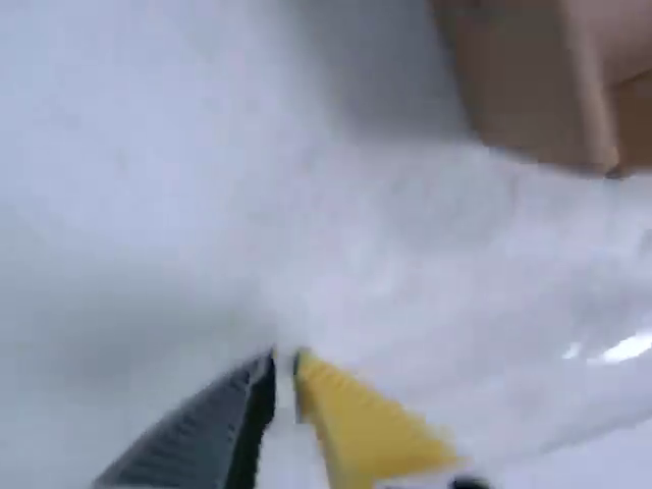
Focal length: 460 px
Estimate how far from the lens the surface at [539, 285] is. 14 cm.
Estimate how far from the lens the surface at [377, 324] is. 14 cm.
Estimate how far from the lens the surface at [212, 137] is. 11 cm.
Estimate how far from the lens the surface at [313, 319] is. 14 cm.
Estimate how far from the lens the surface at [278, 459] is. 17 cm.
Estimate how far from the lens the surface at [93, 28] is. 9 cm.
